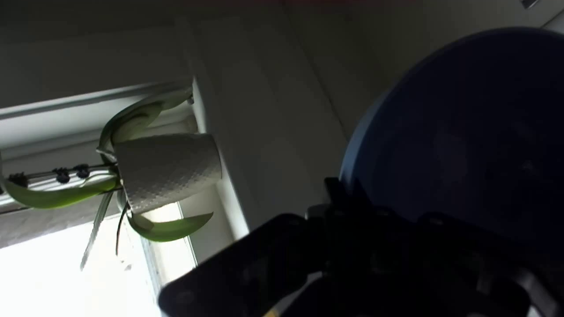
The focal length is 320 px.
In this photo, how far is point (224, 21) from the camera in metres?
0.462

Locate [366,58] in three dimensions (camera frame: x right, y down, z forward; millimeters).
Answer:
(124, -152, 481)

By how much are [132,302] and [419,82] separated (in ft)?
1.497

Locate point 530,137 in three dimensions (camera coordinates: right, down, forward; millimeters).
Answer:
(133, -12, 175)

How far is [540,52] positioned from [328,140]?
29.0 cm

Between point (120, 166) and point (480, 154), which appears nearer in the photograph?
point (480, 154)

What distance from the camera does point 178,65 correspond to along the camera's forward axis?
0.419m

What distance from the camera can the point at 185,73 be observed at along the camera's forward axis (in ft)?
1.367

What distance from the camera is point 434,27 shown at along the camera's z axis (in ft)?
1.224

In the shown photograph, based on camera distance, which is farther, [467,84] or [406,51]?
[406,51]

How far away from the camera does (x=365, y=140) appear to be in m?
0.149

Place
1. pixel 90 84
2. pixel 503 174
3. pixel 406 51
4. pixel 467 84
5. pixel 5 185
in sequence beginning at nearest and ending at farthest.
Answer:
1. pixel 467 84
2. pixel 503 174
3. pixel 5 185
4. pixel 90 84
5. pixel 406 51

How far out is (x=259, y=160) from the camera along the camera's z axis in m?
0.392

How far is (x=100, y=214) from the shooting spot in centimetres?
37.7

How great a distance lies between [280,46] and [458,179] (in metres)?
0.353

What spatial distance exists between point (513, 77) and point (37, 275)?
557 mm

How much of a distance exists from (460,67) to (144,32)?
401 millimetres

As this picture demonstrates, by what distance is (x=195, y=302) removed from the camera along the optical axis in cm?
8.2

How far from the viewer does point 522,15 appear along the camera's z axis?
29.1 centimetres

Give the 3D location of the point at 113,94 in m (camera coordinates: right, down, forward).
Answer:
(-0.210, -0.081, 0.398)

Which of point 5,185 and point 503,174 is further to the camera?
point 5,185

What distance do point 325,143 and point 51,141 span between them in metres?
0.365

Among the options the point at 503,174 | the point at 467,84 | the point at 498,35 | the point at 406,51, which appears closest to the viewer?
the point at 498,35
